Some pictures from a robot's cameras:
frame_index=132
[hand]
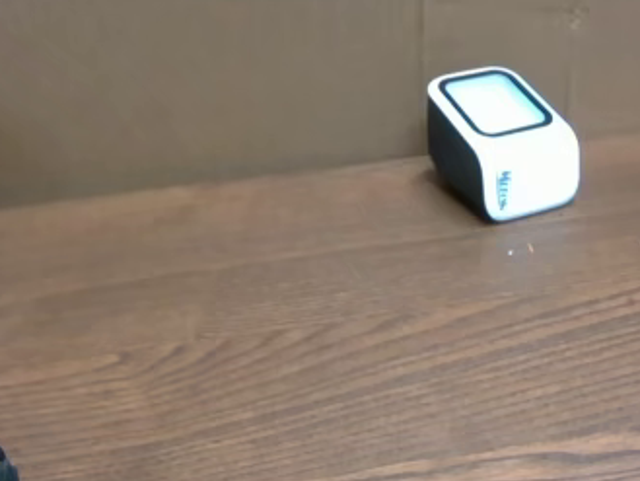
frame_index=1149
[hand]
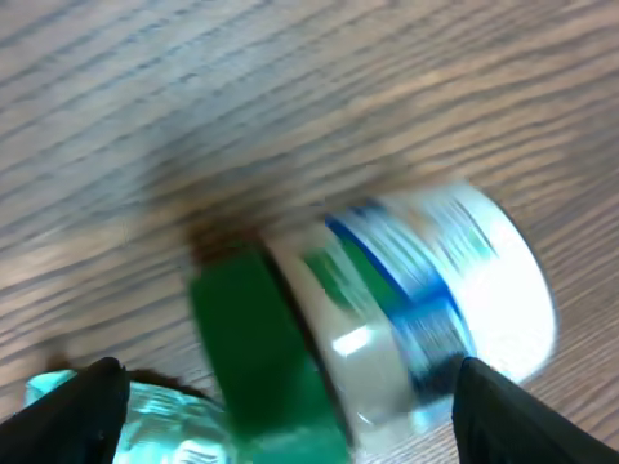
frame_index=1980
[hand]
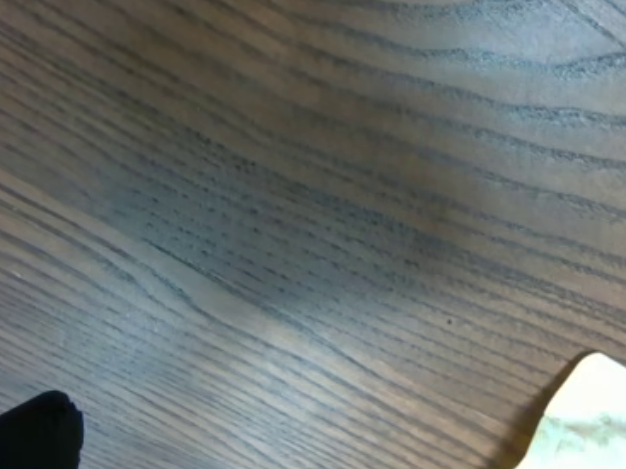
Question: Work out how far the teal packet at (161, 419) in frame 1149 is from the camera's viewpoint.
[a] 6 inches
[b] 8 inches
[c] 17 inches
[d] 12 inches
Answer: [a]

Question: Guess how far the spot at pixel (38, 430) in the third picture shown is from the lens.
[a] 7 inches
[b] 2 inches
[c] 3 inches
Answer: [c]

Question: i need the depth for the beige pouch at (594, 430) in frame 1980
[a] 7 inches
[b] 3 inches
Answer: [a]

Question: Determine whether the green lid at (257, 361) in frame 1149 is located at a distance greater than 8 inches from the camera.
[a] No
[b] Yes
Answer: [a]

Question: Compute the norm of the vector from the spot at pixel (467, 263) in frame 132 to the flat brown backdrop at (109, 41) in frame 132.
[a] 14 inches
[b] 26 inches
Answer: [a]

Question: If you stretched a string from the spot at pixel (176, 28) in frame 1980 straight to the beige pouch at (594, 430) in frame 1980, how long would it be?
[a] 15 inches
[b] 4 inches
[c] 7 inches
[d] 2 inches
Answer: [c]

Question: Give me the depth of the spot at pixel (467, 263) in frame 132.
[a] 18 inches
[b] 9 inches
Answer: [a]

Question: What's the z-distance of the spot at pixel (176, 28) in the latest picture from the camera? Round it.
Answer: 6 inches

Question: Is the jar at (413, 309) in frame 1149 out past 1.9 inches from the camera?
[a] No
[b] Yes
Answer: [b]

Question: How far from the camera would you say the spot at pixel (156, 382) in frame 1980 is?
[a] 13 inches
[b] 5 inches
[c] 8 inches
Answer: [c]

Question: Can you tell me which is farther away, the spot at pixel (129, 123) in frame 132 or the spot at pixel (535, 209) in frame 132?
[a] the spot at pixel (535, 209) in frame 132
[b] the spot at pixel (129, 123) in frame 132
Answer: [b]

